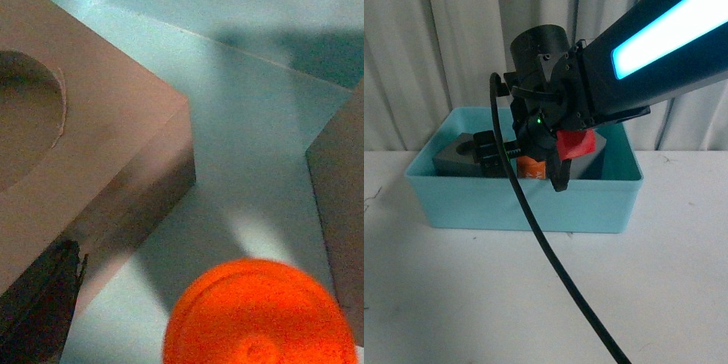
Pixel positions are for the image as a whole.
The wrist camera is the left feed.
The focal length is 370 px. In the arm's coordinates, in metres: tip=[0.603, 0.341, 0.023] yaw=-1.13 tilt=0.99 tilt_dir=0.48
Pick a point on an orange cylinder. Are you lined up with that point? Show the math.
Orange cylinder: at (260, 327)
Spot straight below the gripper: (210, 243)
Offset right in the image ≈ 0.010 m
Offset up in the image ≈ -0.021 m
Image right, in the arm's axes = (cos(yaw), sin(yaw)) = (cos(-1.13), sin(-1.13)) = (0.427, -0.904)
Image up, in the arm's axes = (-sin(yaw), cos(yaw)) = (0.904, 0.427)
Move = offset right × image right + offset up × image up = 0.010 × (0.427, -0.904) + (-0.021) × (0.904, 0.427) = (-0.015, -0.018) m
New position = tip + move = (0.603, 0.341) + (-0.015, -0.018) = (0.588, 0.323) m
Length of the move = √((-0.015)² + (-0.018)²) = 0.023 m
Lined up (within 0.02 m)? 0.023 ≥ 0.02, so no
